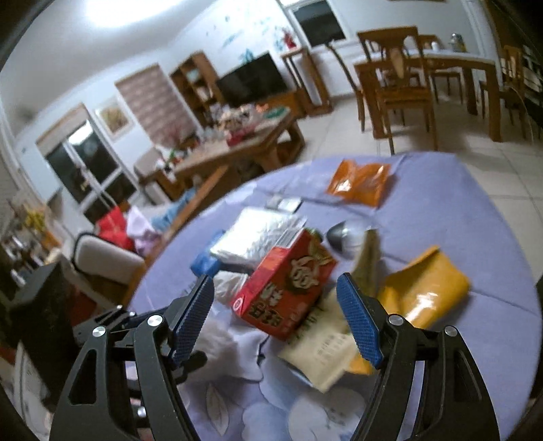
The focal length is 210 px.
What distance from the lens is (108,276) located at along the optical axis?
0.686m

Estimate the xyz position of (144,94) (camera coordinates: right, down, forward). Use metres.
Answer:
(-2.328, -2.412, 2.716)

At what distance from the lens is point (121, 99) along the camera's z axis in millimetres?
2395

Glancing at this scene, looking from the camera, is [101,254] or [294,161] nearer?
[101,254]

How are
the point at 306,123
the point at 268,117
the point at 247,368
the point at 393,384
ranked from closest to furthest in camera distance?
the point at 393,384, the point at 247,368, the point at 268,117, the point at 306,123

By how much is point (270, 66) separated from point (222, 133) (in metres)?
1.550

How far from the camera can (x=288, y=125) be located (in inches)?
74.02

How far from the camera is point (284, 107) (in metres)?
1.940

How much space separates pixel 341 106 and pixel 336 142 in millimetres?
1274

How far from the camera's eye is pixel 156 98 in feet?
9.564

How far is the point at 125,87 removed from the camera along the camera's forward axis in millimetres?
2388

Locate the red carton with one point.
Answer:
[285,291]

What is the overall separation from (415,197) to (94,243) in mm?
1014

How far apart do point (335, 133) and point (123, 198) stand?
324.6 cm

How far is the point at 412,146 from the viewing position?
1.389 meters

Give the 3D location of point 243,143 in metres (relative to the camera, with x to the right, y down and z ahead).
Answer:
(-0.254, -0.726, 1.700)

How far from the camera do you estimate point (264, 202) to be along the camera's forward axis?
0.370 meters
